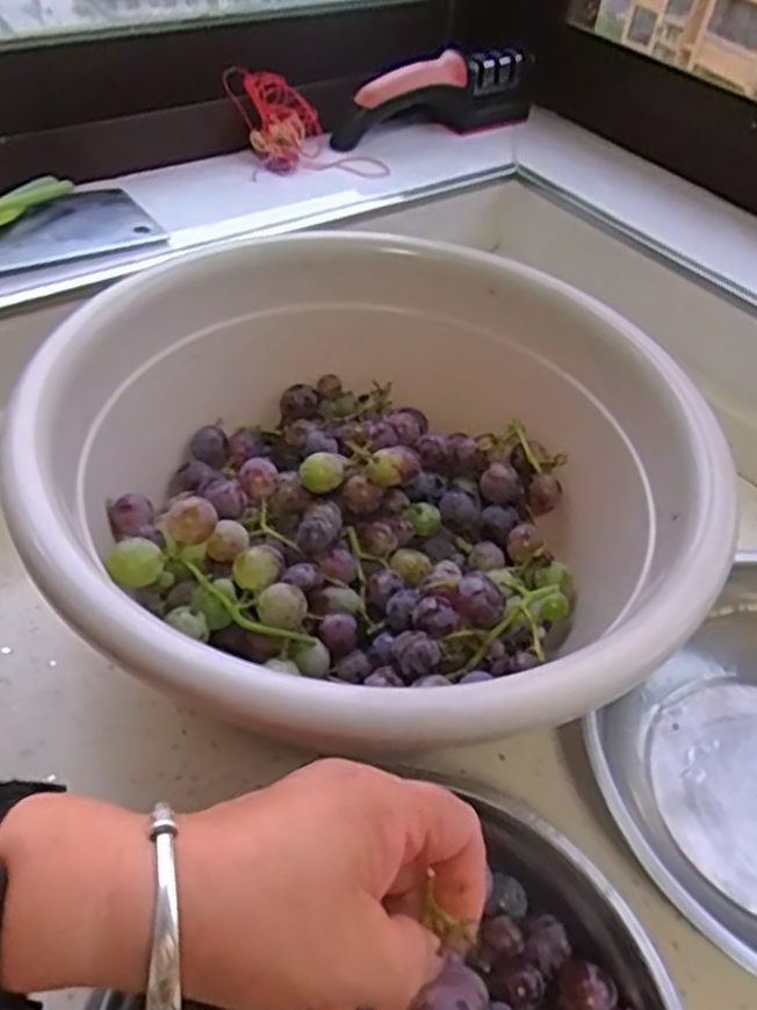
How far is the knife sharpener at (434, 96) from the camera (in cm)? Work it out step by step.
Edges: (334, 129), (531, 99)
True span ≈ 17.8 cm
Apparent span = √((531 - 334)² + (129 - 99)²) = 199 px
Focal length ≈ 800 px
Depth = focal length × true span / apparent span = 800 × 17.8 / 199 = 71.6 cm
